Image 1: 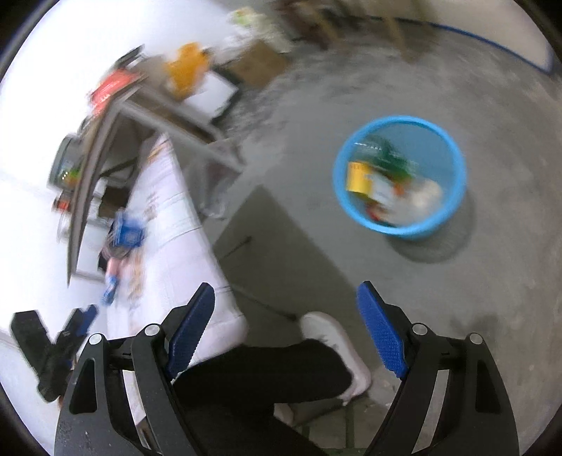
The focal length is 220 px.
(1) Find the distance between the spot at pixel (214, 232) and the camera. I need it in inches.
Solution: 40.1
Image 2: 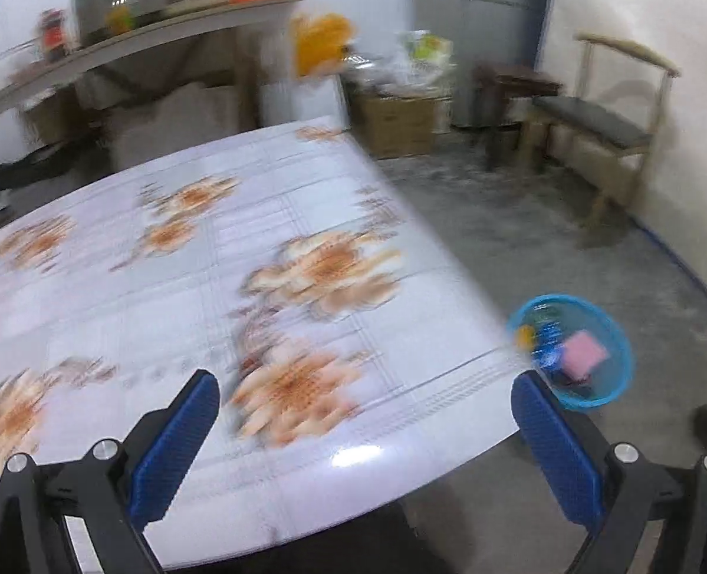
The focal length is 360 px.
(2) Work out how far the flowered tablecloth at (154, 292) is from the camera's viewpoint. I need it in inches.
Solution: 12.5
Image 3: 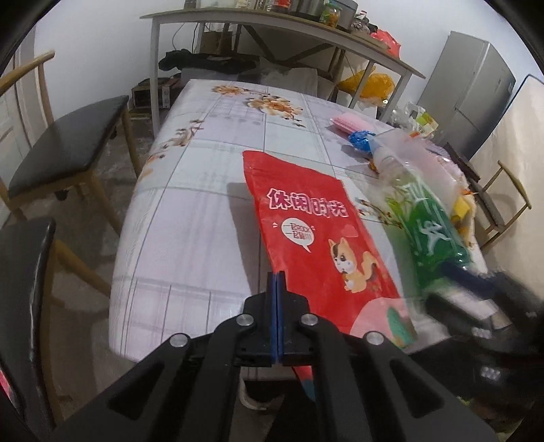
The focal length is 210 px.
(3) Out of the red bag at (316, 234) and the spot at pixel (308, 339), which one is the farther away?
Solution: red bag at (316, 234)
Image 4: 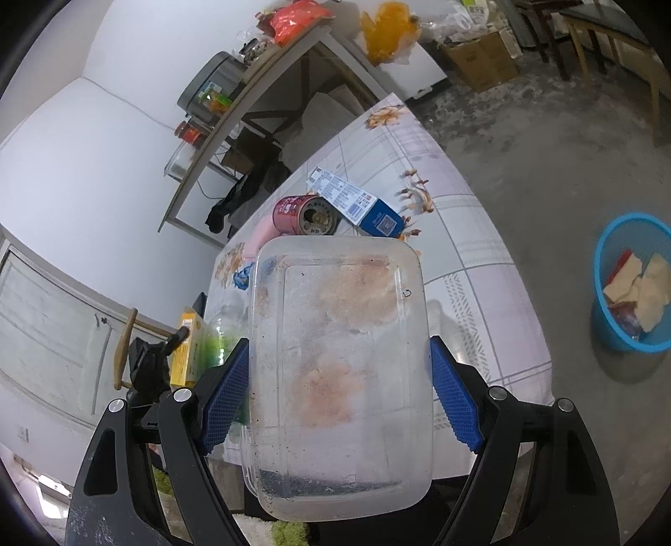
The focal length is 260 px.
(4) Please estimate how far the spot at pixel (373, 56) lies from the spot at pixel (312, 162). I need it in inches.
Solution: 46.6
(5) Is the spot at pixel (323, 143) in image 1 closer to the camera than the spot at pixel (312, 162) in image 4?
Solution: no
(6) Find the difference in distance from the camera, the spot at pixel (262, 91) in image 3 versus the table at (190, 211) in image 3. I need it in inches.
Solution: 10.6
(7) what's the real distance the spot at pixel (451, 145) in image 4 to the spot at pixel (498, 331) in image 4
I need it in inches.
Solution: 39.9
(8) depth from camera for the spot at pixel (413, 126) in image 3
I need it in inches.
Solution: 47.3
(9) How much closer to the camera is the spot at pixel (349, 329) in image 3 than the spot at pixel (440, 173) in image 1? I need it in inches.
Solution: 10.1
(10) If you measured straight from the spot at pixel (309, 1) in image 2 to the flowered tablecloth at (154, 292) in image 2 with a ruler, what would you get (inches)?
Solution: 77.6
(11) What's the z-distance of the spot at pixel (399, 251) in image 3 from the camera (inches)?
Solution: 8.9
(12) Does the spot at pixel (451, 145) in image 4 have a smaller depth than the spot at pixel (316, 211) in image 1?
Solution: no
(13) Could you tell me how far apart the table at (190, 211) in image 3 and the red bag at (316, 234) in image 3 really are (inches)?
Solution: 4.7
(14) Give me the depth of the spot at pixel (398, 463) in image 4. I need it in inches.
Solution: 3.6
